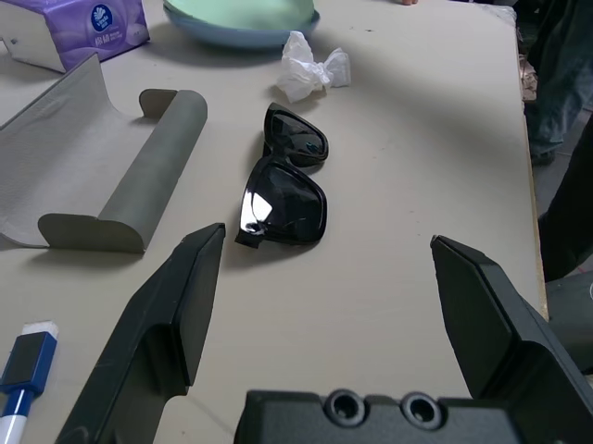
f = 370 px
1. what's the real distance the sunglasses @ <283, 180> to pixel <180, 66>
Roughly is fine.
~25 cm
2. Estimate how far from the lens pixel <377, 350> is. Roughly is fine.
~18 cm
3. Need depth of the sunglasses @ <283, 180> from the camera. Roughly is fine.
~24 cm
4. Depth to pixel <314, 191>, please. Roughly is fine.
~24 cm
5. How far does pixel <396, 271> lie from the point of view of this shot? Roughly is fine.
~21 cm
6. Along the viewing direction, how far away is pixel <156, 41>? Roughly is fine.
~45 cm
